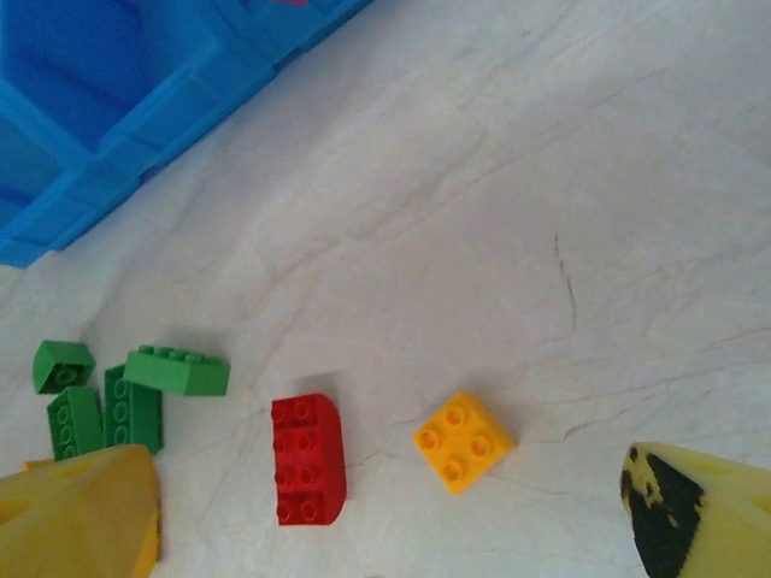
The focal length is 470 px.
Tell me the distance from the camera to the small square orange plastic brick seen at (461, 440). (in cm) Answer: 20.1 cm
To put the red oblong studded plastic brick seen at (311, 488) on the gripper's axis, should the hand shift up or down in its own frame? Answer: down
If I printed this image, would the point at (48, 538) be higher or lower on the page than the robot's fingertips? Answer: lower
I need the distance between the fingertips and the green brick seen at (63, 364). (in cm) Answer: 36.1 cm
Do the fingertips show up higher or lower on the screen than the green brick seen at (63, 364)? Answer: lower
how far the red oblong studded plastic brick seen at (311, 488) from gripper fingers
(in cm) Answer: 16.0 cm
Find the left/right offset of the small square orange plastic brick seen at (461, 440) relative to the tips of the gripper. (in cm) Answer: 3.3 cm to the right
